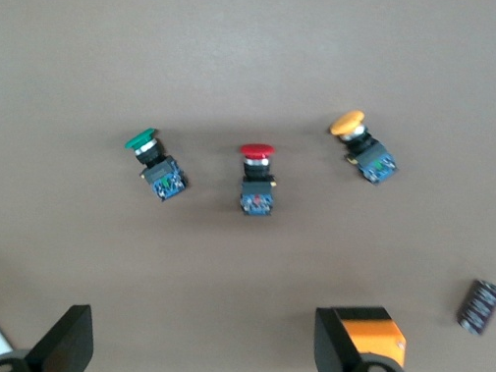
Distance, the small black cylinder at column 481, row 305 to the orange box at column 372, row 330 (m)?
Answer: 0.142
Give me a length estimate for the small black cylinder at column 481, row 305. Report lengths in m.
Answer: 0.065
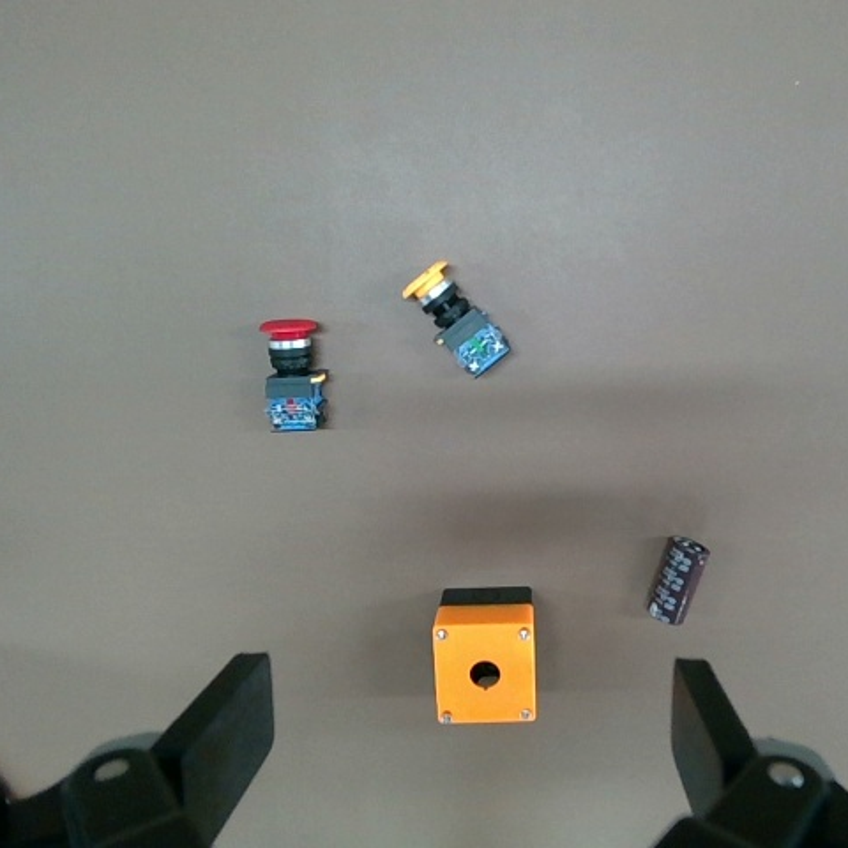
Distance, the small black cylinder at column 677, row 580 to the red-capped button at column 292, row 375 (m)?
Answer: 0.322
